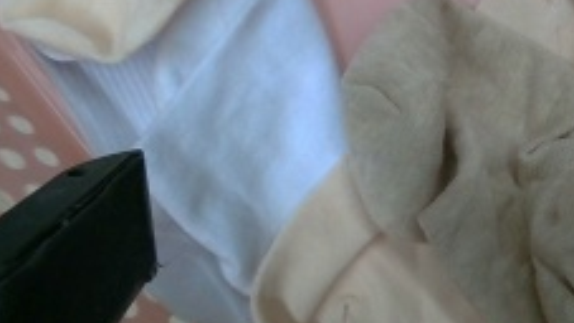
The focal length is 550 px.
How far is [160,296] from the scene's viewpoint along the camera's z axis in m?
0.193

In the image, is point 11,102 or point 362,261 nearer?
point 362,261

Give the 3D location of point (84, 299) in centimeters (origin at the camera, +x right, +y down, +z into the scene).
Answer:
(-2.6, 1.8, 7.6)

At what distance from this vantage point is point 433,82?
0.155 m

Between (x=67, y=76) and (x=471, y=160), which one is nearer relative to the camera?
(x=471, y=160)

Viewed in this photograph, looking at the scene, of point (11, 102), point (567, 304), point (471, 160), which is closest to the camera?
point (567, 304)

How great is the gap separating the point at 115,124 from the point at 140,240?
0.424 feet

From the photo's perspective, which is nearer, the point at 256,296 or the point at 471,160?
the point at 471,160

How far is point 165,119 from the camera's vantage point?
0.576ft

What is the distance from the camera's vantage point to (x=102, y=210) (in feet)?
0.263

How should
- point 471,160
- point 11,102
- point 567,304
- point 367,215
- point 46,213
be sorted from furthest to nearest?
point 11,102 > point 367,215 > point 471,160 > point 567,304 > point 46,213

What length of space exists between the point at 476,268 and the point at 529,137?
4.6 cm

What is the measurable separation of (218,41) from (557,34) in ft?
0.368

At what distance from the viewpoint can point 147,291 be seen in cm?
19.1

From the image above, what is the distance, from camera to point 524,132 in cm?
16.4

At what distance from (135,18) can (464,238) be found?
0.388 ft

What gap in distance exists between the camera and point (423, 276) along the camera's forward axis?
186 mm

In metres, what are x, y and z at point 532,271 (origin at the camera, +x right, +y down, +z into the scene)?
(0.067, 0.030, 0.143)

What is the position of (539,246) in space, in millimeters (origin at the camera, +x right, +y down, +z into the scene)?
(67, 23, 138)

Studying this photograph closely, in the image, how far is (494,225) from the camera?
14.8 centimetres

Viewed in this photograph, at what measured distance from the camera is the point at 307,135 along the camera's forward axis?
192 mm

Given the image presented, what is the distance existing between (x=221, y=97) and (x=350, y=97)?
4.3cm

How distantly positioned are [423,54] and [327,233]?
6.9 centimetres
